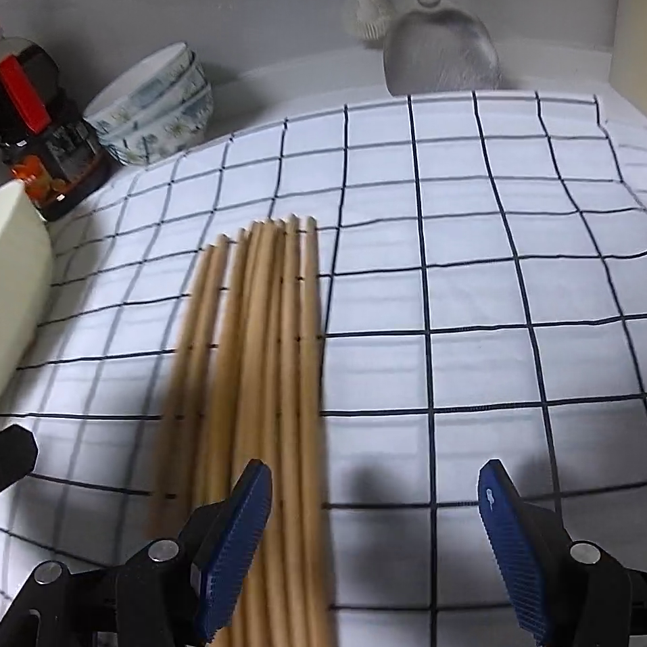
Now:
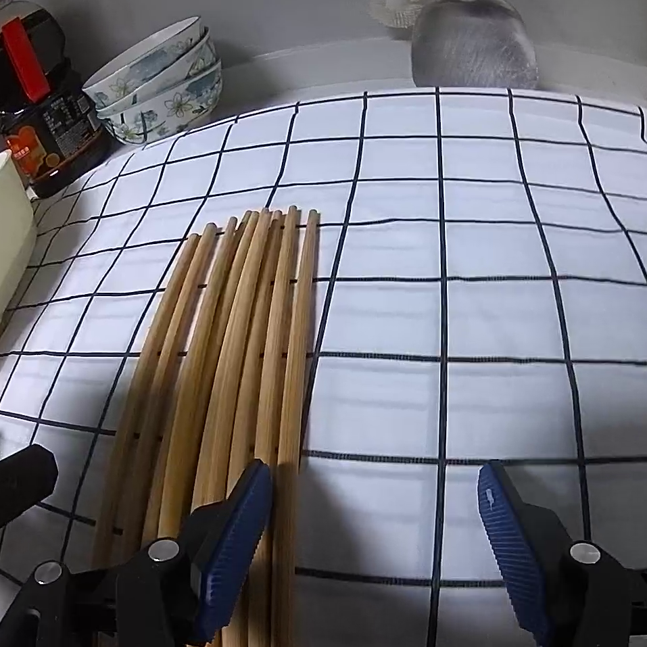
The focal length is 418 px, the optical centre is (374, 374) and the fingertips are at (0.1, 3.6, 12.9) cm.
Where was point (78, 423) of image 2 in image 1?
[123, 414]
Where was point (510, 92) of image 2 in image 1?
[474, 95]
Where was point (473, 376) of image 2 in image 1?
[453, 343]
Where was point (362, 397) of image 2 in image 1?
[365, 366]
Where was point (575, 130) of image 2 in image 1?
[535, 124]
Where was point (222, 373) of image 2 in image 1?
[249, 358]
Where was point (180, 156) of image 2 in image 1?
[184, 175]
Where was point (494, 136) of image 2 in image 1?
[462, 137]
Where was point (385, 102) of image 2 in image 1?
[363, 114]
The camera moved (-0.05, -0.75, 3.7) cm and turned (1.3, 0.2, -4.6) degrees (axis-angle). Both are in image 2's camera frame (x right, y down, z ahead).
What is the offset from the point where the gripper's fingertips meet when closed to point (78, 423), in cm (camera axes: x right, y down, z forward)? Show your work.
Same point in image 1: (123, 414)
Lens distortion: too large to triangulate
Depth ≈ 15.3 cm
Right of the camera ≈ -13.4 cm
Down from the camera ≈ 2.2 cm
From the fingertips = (right, down, depth) − fingertips = (-13.4, 2.2, 15.3) − (0.1, 3.6, 12.9) = (-13.5, -1.4, 2.4) cm
Would the fingertips close on that exact spot? no
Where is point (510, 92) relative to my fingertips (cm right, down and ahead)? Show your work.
Same point in image 1: (474, 95)
Lens distortion: too large to triangulate
Depth ≈ 21.4 cm
Right of the camera ≈ 8.7 cm
Down from the camera ≈ -18.2 cm
From the fingertips = (right, down, depth) − fingertips = (8.7, -18.2, 21.4) − (0.1, 3.6, 12.9) = (8.6, -21.8, 8.5) cm
Would the fingertips close on that exact spot? no
